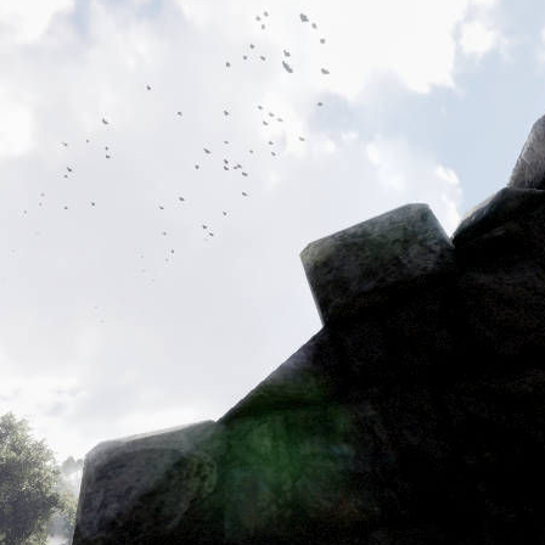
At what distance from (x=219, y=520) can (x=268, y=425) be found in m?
0.38

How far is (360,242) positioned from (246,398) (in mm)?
909

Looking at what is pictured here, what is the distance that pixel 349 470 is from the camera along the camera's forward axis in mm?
1388

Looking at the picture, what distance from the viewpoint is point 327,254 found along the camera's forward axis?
1906mm

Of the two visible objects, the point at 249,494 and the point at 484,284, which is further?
the point at 484,284

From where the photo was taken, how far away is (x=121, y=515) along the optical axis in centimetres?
151

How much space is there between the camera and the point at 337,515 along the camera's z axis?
1316 millimetres

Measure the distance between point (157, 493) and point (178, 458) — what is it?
0.48 feet

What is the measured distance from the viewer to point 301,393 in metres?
1.61

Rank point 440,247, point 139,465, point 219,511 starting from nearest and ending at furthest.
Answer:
point 219,511 < point 139,465 < point 440,247

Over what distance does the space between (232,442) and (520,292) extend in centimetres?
134

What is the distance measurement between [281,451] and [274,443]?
1.8 inches

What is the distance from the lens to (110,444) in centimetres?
171

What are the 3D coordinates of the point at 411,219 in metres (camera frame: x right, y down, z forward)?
(0.68, -0.25, 1.88)

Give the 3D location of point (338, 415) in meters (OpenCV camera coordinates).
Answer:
(0.27, 0.58, 1.52)

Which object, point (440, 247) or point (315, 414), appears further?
point (440, 247)

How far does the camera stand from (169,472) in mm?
1548

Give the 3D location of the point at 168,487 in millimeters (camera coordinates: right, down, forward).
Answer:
(-411, 859, 1518)

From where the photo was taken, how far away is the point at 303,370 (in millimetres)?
1672

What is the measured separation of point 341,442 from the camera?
145cm

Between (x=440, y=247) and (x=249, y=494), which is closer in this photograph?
(x=249, y=494)

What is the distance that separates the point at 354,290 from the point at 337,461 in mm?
741

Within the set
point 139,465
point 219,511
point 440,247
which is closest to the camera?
point 219,511
